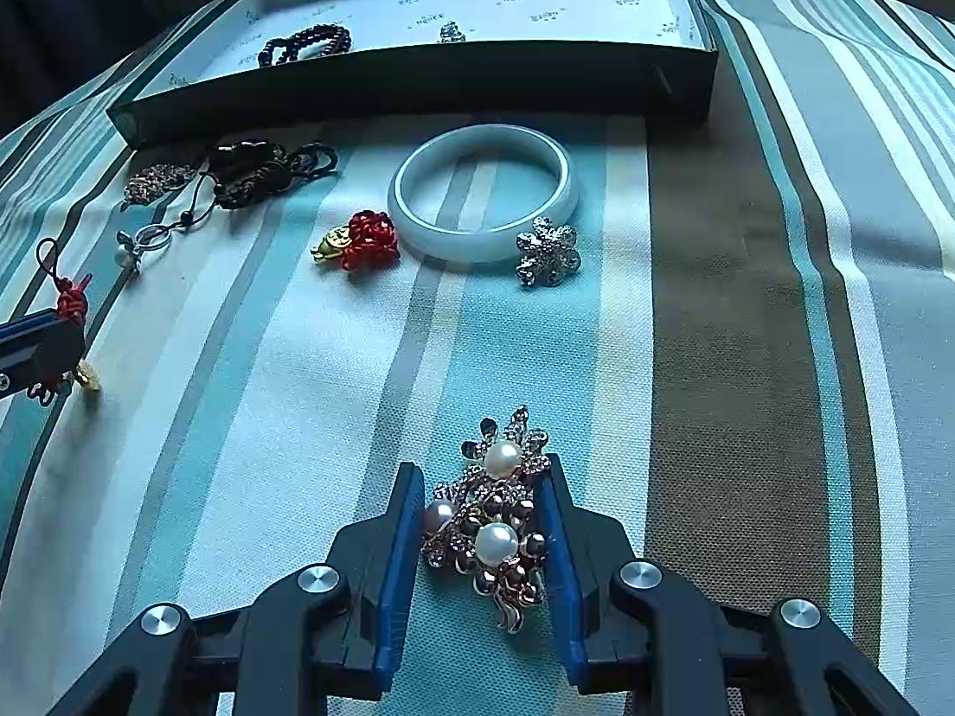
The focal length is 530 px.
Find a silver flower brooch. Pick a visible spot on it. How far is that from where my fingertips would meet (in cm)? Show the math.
Where the fingertips would meet: pixel (482, 491), depth ≈ 12.9 cm
Silver flower brooch: pixel (548, 253), depth ≈ 16.0 cm
Ahead = object depth - fingertip depth = 16.0 - 12.9 = 3.1 cm
Right of the fingertips ≈ 2.0 cm
Down from the fingertips ≈ -6.5 cm
Distance = √(ahead² + right² + down²) = √(3.1² + 2.0² + (-6.5)²) = 7.5 cm
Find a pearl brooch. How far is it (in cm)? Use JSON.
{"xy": [491, 528], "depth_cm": 10.4}
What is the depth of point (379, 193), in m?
0.199
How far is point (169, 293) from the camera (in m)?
0.189
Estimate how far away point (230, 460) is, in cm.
14.6
